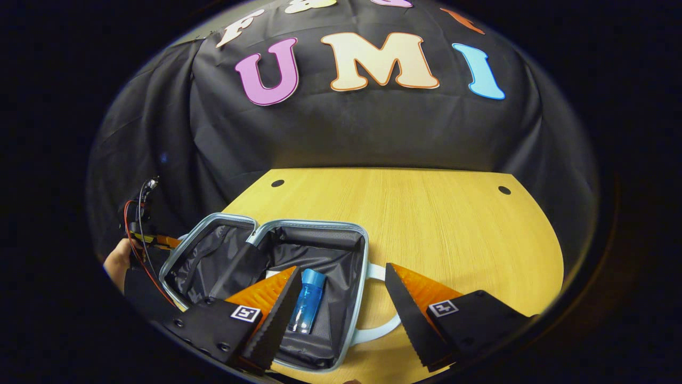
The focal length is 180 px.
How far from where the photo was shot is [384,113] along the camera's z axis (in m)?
0.518

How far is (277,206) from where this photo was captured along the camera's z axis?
53.6cm

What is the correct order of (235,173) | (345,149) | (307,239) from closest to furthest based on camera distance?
(307,239) → (345,149) → (235,173)

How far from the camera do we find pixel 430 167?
62.1 cm

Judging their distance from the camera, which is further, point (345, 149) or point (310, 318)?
point (345, 149)

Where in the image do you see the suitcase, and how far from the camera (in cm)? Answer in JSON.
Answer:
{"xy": [319, 250], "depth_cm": 34.0}

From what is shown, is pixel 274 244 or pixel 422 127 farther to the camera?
pixel 422 127

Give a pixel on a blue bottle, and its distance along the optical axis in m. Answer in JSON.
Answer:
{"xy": [306, 301], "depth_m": 0.230}

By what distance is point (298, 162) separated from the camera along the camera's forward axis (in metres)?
0.720

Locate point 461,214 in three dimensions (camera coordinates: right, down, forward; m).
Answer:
(0.338, 0.057, 0.389)

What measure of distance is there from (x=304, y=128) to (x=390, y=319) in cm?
69.9

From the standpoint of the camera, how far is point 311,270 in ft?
0.907

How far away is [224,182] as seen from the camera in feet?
2.533

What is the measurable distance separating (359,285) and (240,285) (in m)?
0.220

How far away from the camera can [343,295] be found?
0.244 metres

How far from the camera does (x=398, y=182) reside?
22.43 inches

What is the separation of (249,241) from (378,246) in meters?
0.276

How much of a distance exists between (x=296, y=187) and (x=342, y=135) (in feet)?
0.927

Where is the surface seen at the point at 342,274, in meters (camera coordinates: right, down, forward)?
(0.003, 0.161, 0.283)
